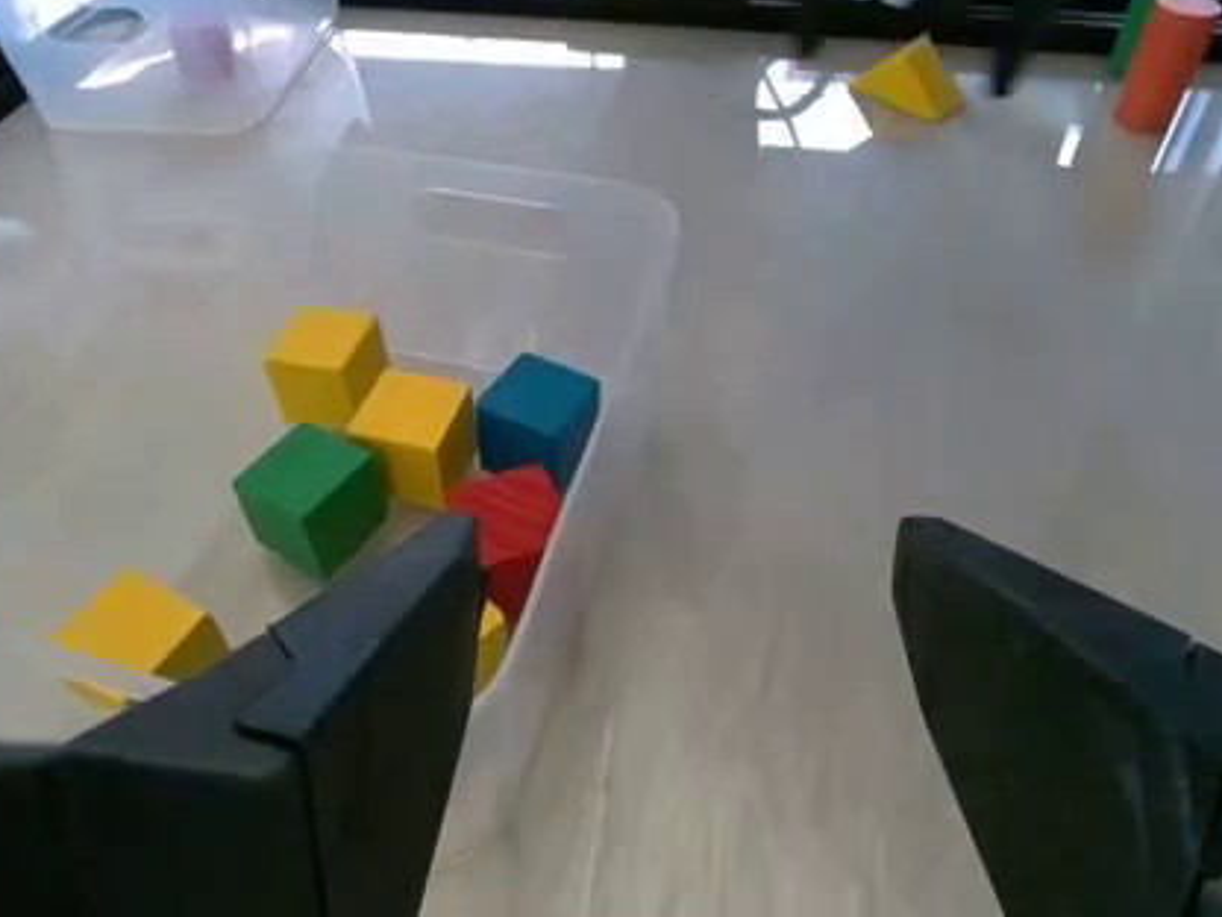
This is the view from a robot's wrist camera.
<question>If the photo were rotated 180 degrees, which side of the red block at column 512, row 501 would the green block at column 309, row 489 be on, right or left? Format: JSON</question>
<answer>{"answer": "right"}</answer>
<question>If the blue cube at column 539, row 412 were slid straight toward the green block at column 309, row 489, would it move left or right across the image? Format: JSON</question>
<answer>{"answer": "left"}</answer>
